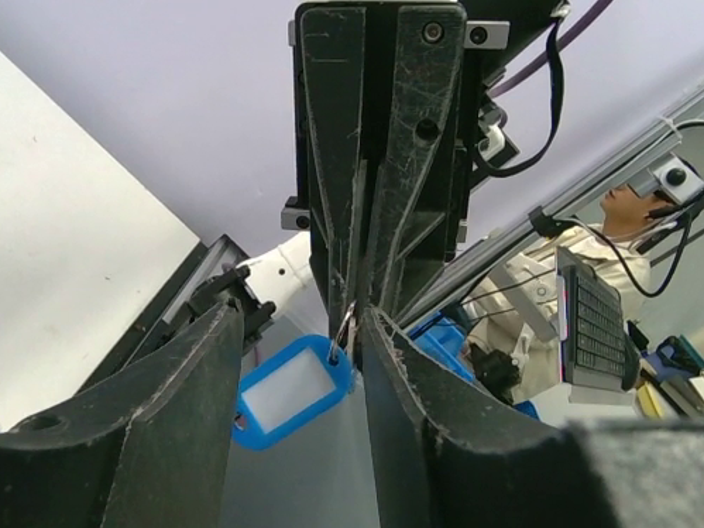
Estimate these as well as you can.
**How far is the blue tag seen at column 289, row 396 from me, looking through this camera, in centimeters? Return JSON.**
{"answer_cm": 15.8}

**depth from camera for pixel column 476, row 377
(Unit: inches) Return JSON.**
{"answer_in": 60.0}

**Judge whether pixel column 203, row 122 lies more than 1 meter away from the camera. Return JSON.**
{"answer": false}

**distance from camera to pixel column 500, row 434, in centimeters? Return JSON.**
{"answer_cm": 7.0}

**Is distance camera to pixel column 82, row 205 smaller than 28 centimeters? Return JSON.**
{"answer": false}

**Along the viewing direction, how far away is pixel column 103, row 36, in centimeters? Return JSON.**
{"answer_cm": 76.1}

